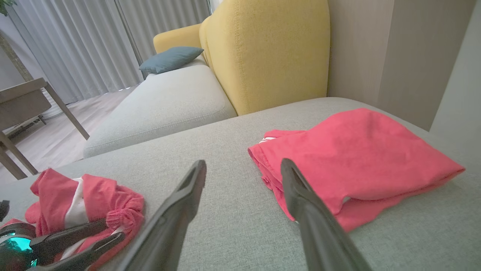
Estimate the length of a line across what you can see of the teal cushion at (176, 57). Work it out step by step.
Physical size ≈ 52.8 cm
Endpoints: (145, 71), (199, 47)
Size in pixels = √((199 − 145)² + (71 − 47)²) = 59 px
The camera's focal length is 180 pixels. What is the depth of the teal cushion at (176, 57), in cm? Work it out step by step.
Depth = focal length × physical size / size in pixels = 180 × 52.8 / 59 = 161.1 cm
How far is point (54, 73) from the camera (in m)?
3.015
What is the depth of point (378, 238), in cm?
17.8
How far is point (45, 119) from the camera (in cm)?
256.6
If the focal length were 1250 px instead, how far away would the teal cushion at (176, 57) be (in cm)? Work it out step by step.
Depth = focal length × physical size / size in pixels = 1250 × 52.8 / 59 = 1118.6 cm
